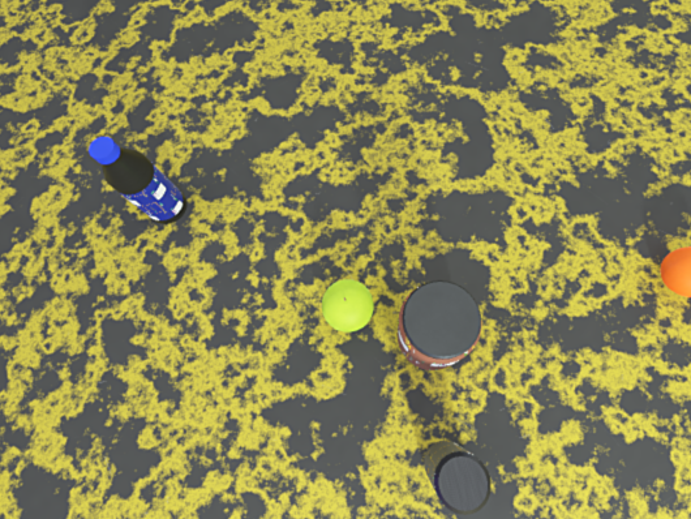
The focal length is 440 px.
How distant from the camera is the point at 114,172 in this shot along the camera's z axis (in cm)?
54.5

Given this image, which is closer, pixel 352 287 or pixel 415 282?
pixel 352 287

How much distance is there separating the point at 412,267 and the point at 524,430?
0.816 ft

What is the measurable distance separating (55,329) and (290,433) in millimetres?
371

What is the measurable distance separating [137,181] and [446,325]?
421 millimetres

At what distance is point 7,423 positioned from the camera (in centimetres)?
60.3

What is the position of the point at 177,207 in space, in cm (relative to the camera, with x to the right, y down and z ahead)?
(-24.9, -7.7, 65.6)

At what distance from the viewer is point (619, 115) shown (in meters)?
0.656

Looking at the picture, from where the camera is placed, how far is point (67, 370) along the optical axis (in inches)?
24.31

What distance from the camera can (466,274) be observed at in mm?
603

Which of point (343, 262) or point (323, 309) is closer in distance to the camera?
point (323, 309)

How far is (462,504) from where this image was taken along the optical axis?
0.402m

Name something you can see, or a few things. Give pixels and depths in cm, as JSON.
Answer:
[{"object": "can", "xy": [458, 477], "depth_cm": 40.9}, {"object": "bottle", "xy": [138, 180], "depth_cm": 56.3}, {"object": "jar", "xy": [438, 325], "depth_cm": 45.3}]

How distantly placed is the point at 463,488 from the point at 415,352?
132 mm

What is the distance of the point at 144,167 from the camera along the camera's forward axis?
0.565 m

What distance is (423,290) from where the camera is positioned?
18.36 inches

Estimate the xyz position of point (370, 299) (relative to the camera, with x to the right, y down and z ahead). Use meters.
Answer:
(0.033, 0.051, 0.561)
